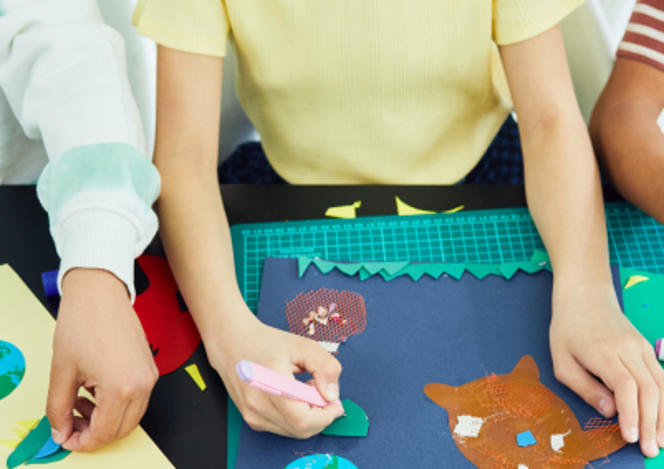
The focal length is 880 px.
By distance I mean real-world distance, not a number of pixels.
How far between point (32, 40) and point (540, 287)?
0.57m

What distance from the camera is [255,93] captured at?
3.64ft

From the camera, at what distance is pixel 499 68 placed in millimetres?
1158

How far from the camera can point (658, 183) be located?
3.03 feet

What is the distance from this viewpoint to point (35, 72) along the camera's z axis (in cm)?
92

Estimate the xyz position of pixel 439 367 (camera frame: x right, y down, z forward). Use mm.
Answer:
(95, 117, 773)

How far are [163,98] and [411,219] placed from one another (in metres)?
0.30

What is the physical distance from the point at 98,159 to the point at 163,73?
0.57ft

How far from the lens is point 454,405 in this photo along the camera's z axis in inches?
29.1

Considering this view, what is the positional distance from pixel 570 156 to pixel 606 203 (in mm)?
82

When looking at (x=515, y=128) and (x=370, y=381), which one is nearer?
(x=370, y=381)

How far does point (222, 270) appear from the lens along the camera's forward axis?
0.83m

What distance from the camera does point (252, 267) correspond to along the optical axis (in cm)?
88

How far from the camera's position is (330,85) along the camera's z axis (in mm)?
1075

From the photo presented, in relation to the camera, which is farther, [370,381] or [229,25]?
[229,25]

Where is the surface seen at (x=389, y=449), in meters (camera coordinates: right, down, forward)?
(0.05, 0.18, 0.71)

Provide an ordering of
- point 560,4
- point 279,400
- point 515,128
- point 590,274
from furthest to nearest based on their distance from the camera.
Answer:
point 515,128, point 560,4, point 590,274, point 279,400

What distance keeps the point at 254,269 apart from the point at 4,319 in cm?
24

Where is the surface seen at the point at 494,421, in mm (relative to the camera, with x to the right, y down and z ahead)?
(135, 156, 725)

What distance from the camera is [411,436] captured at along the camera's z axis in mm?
714

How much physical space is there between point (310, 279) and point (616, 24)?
76cm

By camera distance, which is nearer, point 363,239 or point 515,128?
point 363,239

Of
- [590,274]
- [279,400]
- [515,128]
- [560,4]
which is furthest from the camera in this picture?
[515,128]
